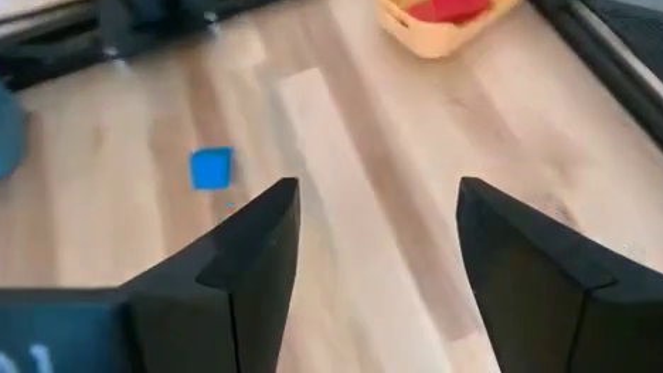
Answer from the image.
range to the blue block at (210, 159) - 15 in.
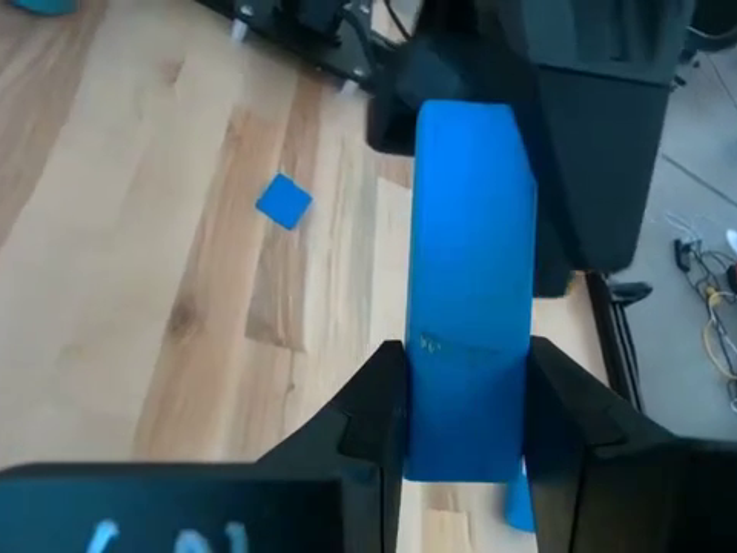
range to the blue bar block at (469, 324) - 4 in.
